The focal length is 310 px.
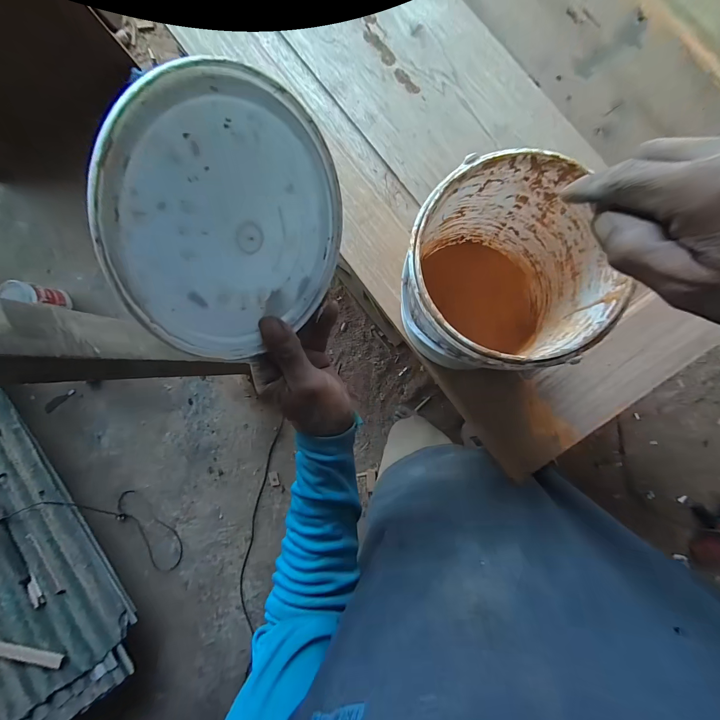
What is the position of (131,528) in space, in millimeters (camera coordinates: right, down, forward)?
(-1140, 838, 1568)

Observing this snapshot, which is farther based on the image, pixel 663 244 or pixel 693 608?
pixel 693 608

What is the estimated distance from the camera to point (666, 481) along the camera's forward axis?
4.101 ft

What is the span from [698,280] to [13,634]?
223.7 centimetres

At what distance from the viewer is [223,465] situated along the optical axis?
147.5 cm

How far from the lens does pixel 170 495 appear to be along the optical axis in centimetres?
149.4

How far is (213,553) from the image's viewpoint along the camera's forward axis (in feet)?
4.793

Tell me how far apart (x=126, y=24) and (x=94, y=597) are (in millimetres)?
2761

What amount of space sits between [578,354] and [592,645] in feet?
0.623

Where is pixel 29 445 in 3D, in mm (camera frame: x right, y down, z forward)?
(-1490, 385, 1419)

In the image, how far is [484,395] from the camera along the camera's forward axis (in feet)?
1.463

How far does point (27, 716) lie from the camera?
123.6 centimetres

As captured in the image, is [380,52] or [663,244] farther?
[380,52]

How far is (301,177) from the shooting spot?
0.236m

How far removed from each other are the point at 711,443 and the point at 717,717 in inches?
64.21

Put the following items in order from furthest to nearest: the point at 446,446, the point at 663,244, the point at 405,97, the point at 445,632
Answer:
1. the point at 446,446
2. the point at 405,97
3. the point at 445,632
4. the point at 663,244

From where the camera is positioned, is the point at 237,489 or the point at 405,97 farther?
the point at 237,489

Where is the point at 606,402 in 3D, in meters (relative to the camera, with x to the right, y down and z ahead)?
(0.337, 0.059, 0.431)

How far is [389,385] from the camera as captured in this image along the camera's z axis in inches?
51.77

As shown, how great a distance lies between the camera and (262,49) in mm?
511

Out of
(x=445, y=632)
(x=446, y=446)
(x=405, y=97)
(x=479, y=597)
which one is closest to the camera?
(x=445, y=632)

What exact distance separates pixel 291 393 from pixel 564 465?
135.2 centimetres

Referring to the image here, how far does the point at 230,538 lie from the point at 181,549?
240mm
